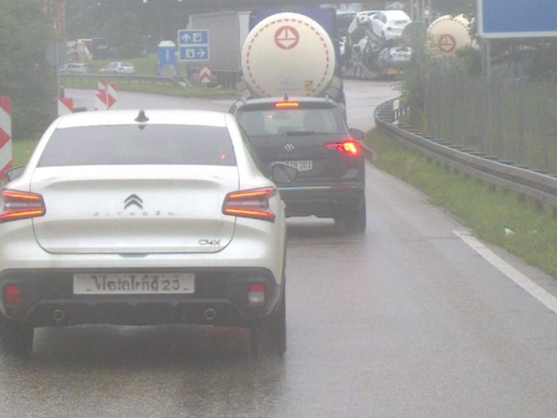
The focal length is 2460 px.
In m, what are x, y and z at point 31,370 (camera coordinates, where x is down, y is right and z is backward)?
(0.90, -1.38, -13.75)

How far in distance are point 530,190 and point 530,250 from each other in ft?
28.6

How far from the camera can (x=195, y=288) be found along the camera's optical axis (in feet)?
45.0

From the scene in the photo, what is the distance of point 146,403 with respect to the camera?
13.7 metres

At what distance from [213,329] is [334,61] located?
40.8 m

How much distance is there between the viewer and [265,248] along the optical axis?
13.9 metres

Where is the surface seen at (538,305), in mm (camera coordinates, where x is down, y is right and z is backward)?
(741, 2008, -19117)

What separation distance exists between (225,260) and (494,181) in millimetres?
26674

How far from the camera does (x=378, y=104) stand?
5457cm

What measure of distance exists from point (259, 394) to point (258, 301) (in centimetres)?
52

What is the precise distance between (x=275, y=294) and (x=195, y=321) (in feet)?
1.58

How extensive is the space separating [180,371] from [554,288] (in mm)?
7455

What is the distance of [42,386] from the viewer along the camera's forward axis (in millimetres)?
13653

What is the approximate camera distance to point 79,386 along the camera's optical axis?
13.8 m

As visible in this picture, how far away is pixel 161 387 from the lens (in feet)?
44.9

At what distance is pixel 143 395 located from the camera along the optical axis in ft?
44.6

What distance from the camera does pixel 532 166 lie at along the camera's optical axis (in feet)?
109

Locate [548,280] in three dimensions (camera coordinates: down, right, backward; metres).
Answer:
(0.62, 2.35, -21.54)
